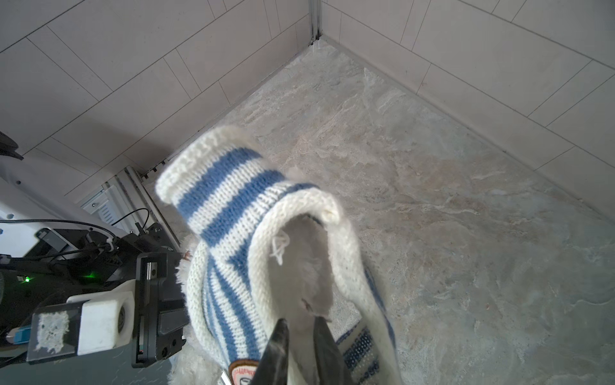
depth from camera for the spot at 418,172 It's 20.7 inches away.
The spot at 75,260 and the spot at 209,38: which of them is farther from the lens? The spot at 209,38 is farther.
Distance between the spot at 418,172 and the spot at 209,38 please Somewhere around 24.4 inches.
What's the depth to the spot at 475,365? It's about 15.4 inches away.
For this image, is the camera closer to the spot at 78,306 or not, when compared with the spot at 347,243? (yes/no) no
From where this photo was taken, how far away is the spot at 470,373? It's about 15.3 inches away.
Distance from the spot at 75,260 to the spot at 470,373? It comes to 24.9 inches.
